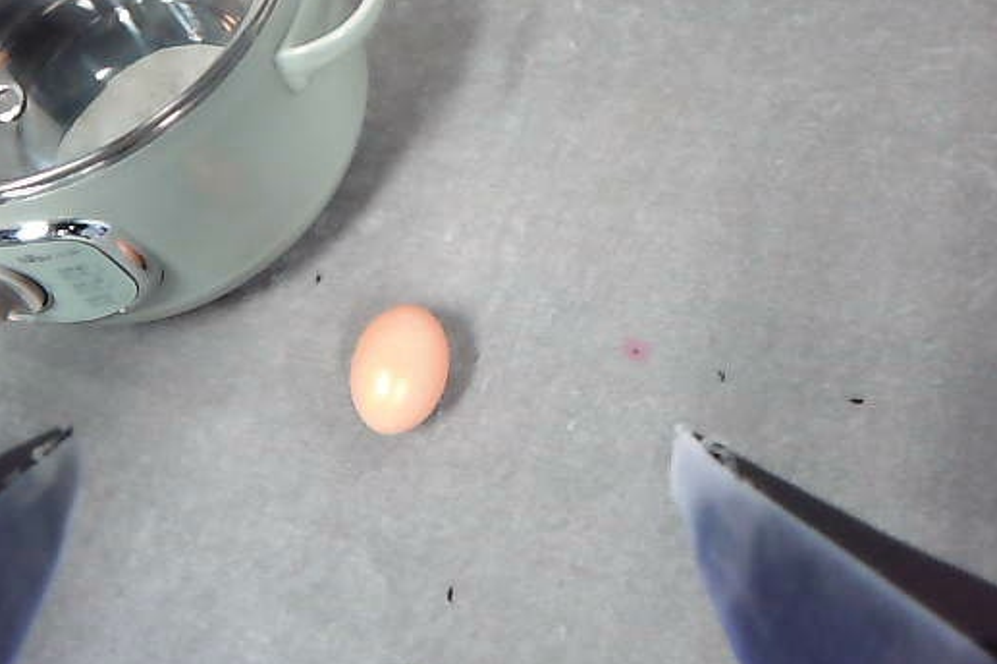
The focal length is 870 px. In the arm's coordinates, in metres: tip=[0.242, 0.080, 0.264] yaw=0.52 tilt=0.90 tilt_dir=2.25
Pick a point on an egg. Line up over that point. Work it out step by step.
Egg: at (402, 361)
Going straight down, the gripper lands at: (513, 650)
Offset right in the picture ≈ -0.037 m
Offset up in the picture ≈ 0.110 m
Picture right, in the arm's axes = (cos(yaw), sin(yaw)) = (cos(0.52), sin(0.52)) = (0.868, 0.497)
Picture up, in the arm's axes = (-sin(yaw), cos(yaw)) = (-0.497, 0.868)
Move = offset right × picture right + offset up × picture up = -0.037 × (0.868, 0.497) + 0.110 × (-0.497, 0.868) = (-0.087, 0.077) m
Target = tip + move = (0.242, 0.080) + (-0.087, 0.077) = (0.155, 0.157) m
Distance to move = √((-0.087)² + 0.077²) = 0.116 m
Lined up before moving (within 0.02 m)? 0.116 ≥ 0.02, so no
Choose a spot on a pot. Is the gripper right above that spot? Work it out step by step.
Pot: at (76, 43)
Going straight down, the gripper lands at: (513, 650)
Offset right in the picture ≈ -0.211 m
Offset up in the picture ≈ 0.298 m
Picture right, in the arm's axes = (cos(yaw), sin(yaw)) = (cos(0.52), sin(0.52)) = (0.868, 0.497)
Picture up, in the arm's axes = (-sin(yaw), cos(yaw)) = (-0.497, 0.868)
Move = offset right × picture right + offset up × picture up = -0.211 × (0.868, 0.497) + 0.298 × (-0.497, 0.868) = (-0.331, 0.154) m
Target = tip + move = (0.242, 0.080) + (-0.331, 0.154) = (-0.089, 0.234) m
Distance to move = √((-0.331)² + 0.154²) = 0.365 m
Lined up (within 0.02 m)? 0.365 ≥ 0.02, so no
